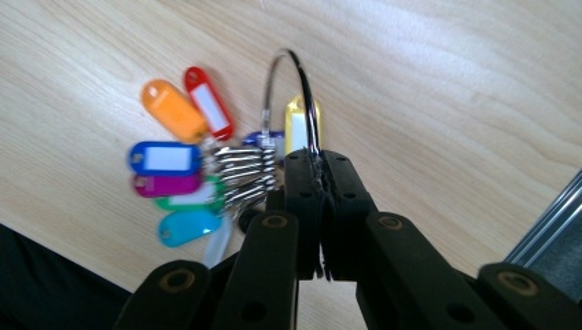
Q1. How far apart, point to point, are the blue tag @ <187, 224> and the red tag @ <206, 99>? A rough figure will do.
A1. 3 inches

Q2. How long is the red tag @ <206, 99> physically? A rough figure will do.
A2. 2 inches

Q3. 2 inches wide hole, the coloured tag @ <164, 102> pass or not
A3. yes

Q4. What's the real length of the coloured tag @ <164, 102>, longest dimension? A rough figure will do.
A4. 2 inches

